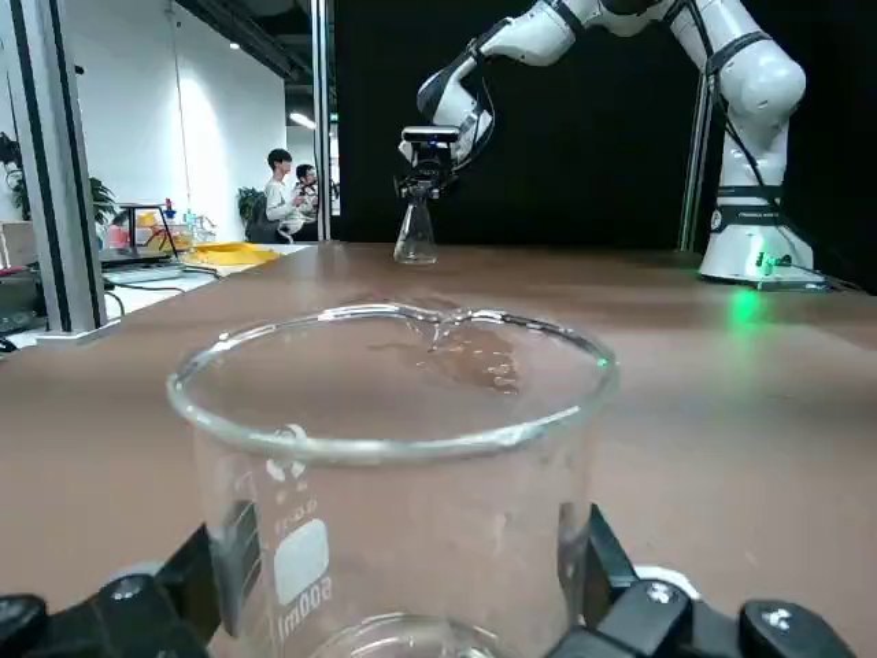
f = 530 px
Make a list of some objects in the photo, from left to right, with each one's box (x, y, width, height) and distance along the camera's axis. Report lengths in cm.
1. cardboard box: [0, 221, 37, 48]; 100.4 cm
2. yellow plastic tray: [184, 243, 96, 23]; 123.1 cm

